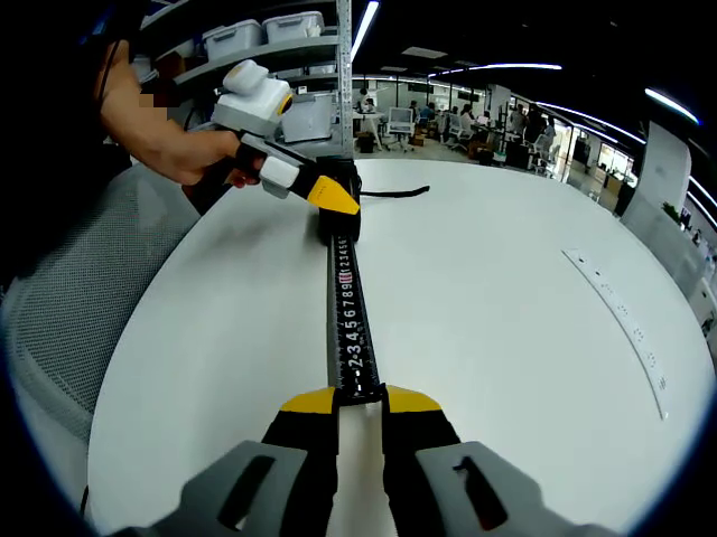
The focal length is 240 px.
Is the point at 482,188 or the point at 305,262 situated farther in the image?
the point at 482,188

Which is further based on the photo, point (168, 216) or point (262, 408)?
point (168, 216)

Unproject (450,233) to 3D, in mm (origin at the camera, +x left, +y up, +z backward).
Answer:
(-111, 54, -280)

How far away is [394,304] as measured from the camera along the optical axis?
19.4cm

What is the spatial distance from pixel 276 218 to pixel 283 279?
5.56 inches

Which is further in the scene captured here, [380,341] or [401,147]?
[401,147]

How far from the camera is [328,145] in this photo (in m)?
0.95

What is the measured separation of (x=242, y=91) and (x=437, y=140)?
5.79 m

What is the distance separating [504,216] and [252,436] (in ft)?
1.38

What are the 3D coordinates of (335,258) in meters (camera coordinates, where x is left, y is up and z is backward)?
(0.024, 0.016, -0.211)

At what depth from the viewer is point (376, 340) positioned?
0.550 feet

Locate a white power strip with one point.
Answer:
(623, 318)

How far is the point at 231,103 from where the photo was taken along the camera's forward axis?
0.16 metres

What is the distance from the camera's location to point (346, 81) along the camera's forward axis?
2.418 feet

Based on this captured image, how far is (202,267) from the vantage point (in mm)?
239

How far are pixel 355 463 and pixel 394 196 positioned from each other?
35.3cm

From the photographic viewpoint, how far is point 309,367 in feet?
0.49

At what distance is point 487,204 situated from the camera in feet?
1.18
